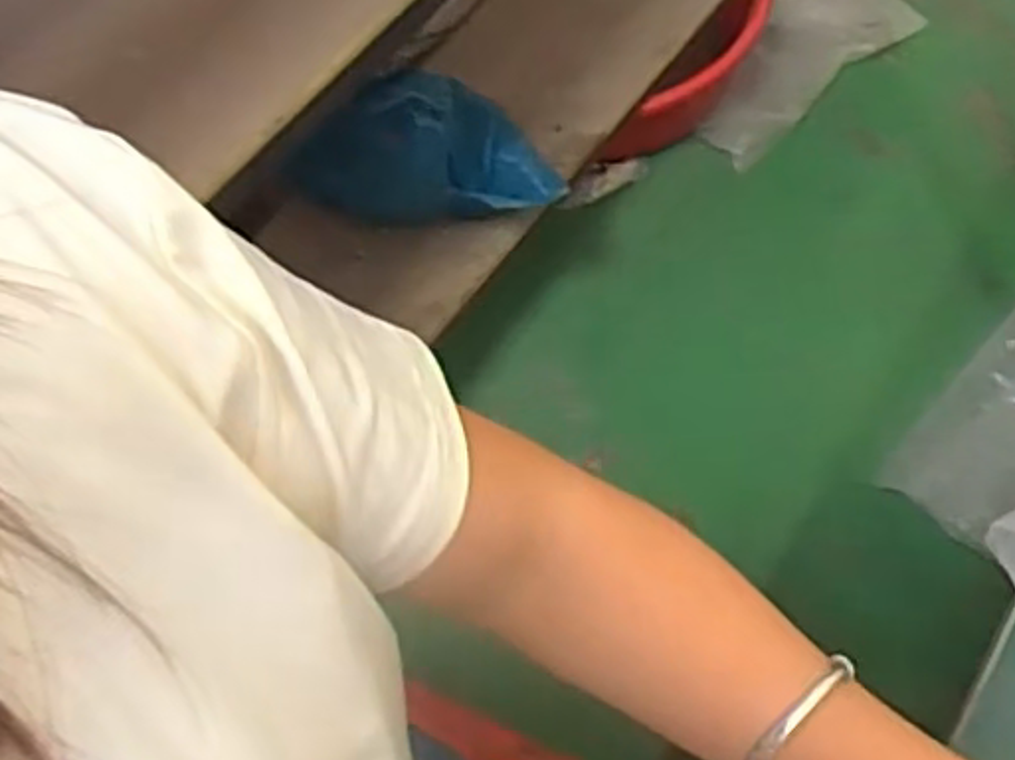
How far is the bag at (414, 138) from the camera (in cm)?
113.6
